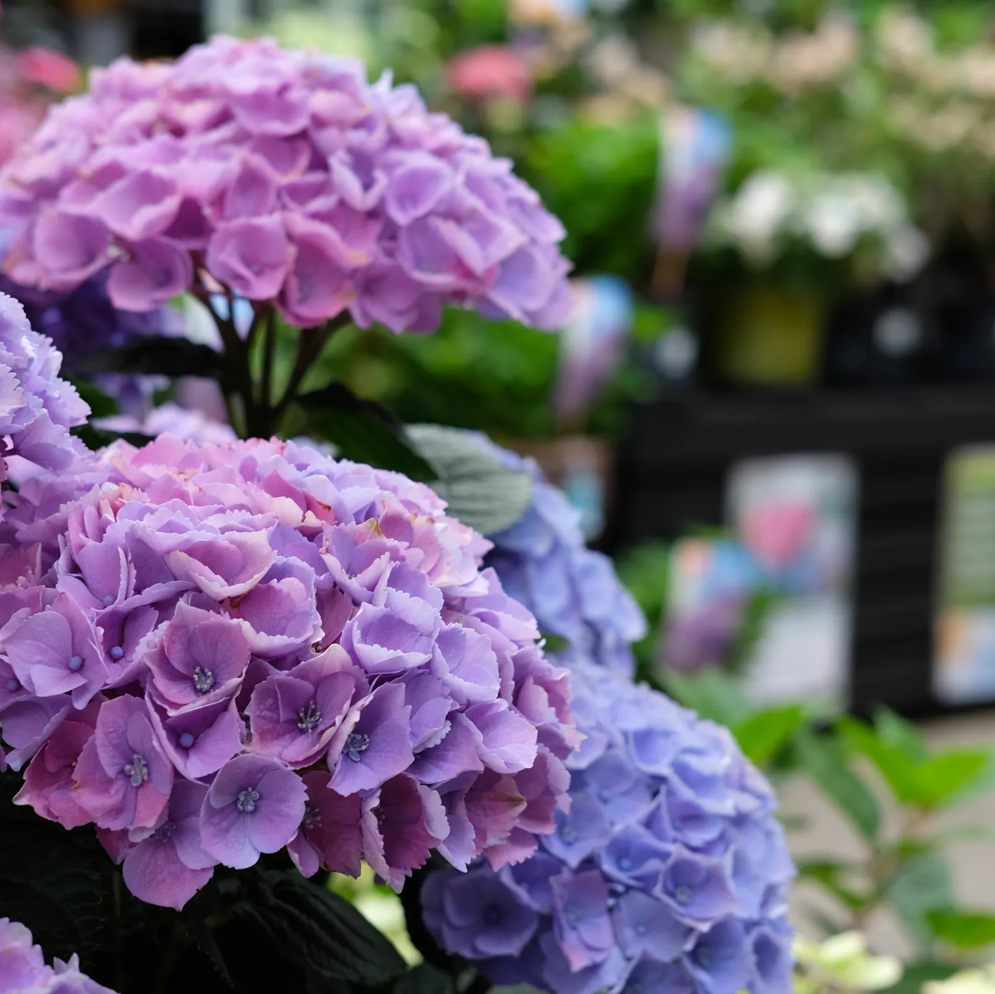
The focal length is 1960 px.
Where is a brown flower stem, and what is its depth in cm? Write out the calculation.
Location: (307, 359)
Edge pixels: (272, 424), (342, 312)
Apparent span = √((342 − 272)² + (424 − 312)²) = 132 px
Actual span ≈ 4.6 cm
Depth = focal length × actual span / apparent span = 1960 × 4.6 / 132 = 68.3 cm
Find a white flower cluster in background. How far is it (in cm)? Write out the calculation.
Location: (821, 221)
Edge pixels: (711, 211), (924, 237)
Apparent span = √((924 − 711)² + (237 − 211)²) = 215 px
Actual span ≈ 21.9 cm
Depth = focal length × actual span / apparent span = 1960 × 21.9 / 215 = 199.6 cm
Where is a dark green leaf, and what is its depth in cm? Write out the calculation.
Location: (320, 930)
Edge pixels: (257, 892), (394, 976)
Apparent span = √((394 − 257)² + (976 − 892)²) = 161 px
Actual span ≈ 4.6 cm
Depth = focal length × actual span / apparent span = 1960 × 4.6 / 161 = 56.0 cm
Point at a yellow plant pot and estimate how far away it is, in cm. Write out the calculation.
Location: (770, 337)
Edge pixels: (715, 353), (822, 323)
Apparent span = √((822 − 715)² + (353 − 323)²) = 111 px
Actual span ≈ 11.9 cm
Depth = focal length × actual span / apparent span = 1960 × 11.9 / 111 = 210.1 cm
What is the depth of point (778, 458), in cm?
205.6
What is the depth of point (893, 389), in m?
2.175
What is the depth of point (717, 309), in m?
2.132
